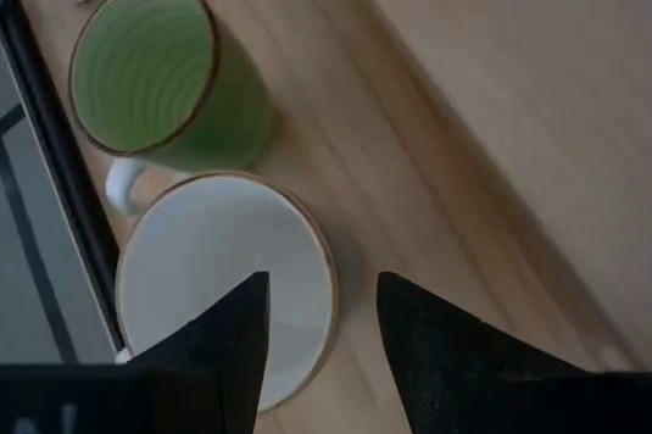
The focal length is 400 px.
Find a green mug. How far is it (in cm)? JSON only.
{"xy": [172, 104], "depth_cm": 18.0}
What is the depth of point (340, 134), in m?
0.249
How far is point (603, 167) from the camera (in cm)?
20.0
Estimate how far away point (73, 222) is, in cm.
30.4
